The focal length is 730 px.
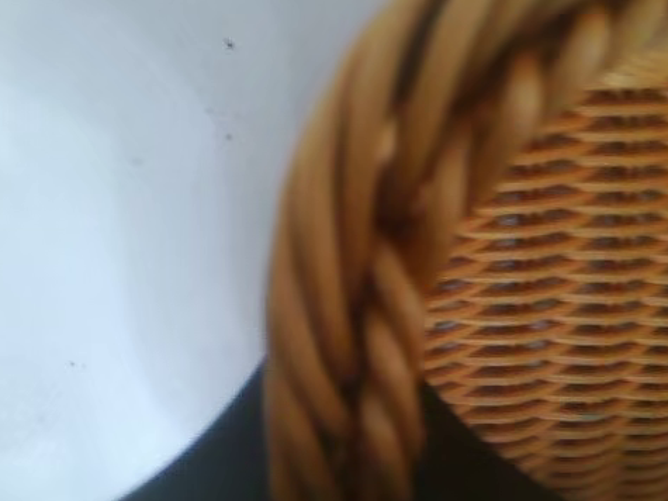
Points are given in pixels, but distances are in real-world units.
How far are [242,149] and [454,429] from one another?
86 mm

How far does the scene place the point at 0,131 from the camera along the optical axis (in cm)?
14.3

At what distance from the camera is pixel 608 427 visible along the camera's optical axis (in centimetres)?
18.3

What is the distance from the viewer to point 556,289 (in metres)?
0.164

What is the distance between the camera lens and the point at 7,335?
0.524 ft

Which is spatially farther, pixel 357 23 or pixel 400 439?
pixel 357 23

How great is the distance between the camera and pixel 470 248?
15.3cm

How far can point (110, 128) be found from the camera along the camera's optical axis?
0.484ft

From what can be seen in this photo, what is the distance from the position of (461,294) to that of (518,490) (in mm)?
84

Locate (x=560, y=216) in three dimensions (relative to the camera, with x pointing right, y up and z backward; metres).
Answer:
(0.049, 0.007, -0.156)

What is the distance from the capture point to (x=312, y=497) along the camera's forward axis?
0.090m

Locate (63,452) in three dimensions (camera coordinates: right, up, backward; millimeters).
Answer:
(-64, -48, -174)

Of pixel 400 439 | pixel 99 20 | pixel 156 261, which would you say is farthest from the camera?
pixel 156 261

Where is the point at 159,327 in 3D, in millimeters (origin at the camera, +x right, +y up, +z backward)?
(-40, -18, -167)

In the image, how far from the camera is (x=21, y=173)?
5.79 inches

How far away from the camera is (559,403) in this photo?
0.176 meters

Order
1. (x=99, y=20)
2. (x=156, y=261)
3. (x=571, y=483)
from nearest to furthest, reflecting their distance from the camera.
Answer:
(x=99, y=20), (x=156, y=261), (x=571, y=483)

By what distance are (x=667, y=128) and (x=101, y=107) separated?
117 millimetres

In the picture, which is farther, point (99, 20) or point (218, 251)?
point (218, 251)

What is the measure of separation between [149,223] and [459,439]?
93 mm

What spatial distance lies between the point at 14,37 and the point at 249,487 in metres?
0.103
